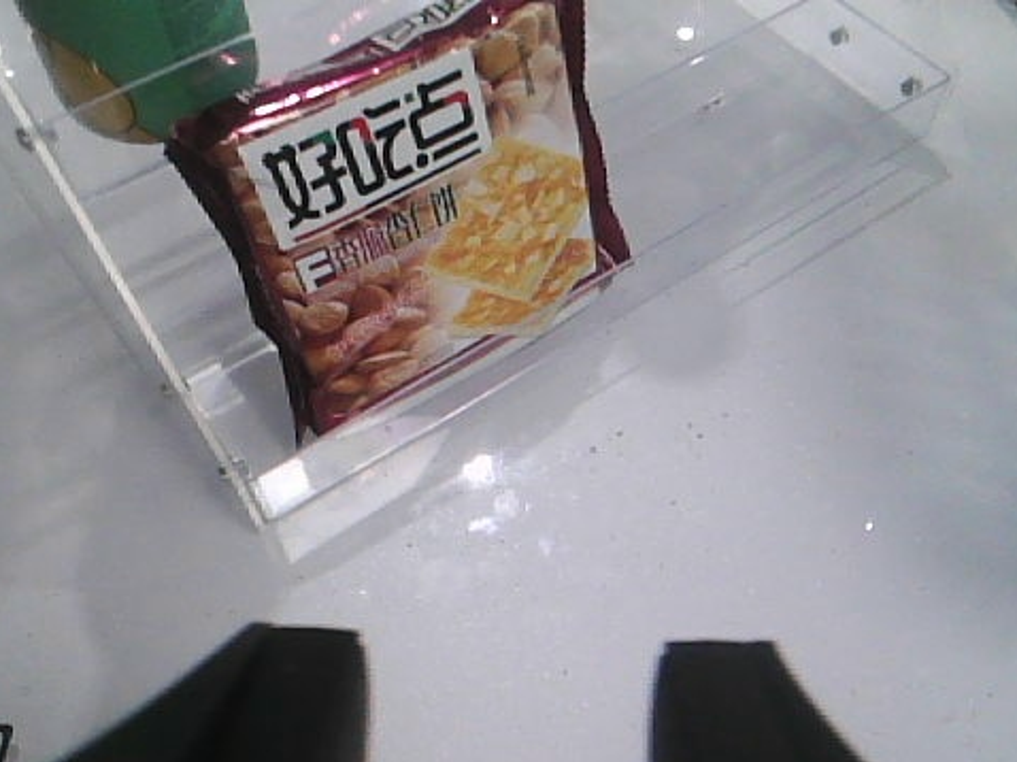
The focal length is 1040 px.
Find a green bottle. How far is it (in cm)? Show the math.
Position in the image: (135, 64)
Opposite edges: (49, 71), (256, 71)
Size in pixels = 256 - 49 = 207 px
Real size ~ 6.0 cm
Depth = focal length * real size / size in pixels = 1040 * 6.0 / 207 = 30.1 cm
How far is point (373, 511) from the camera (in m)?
0.378
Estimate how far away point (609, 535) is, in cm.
37.2
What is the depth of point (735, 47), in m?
0.514
